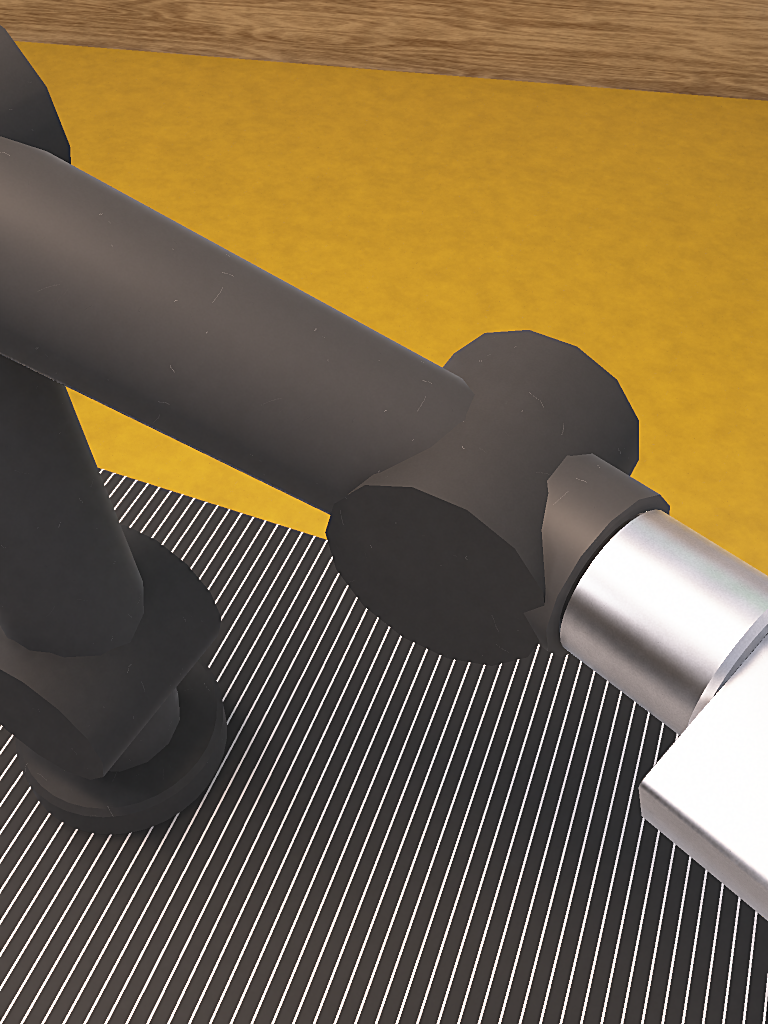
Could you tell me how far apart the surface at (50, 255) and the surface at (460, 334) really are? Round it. 198 cm
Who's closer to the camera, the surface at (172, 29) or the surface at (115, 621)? the surface at (115, 621)
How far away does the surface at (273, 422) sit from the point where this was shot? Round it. 38 cm
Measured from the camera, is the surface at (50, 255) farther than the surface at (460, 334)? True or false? false
